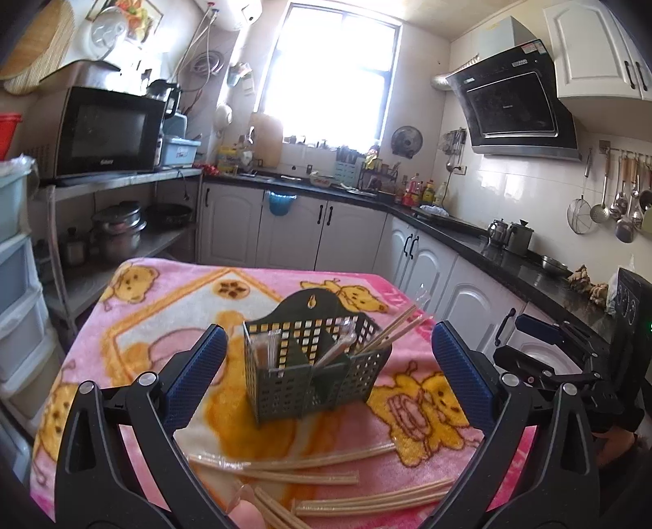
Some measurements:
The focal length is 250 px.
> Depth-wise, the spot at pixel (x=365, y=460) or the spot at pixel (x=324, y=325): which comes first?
the spot at pixel (x=365, y=460)
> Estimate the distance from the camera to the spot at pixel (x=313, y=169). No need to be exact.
204 cm
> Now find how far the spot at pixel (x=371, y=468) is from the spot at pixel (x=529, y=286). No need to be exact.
59 cm
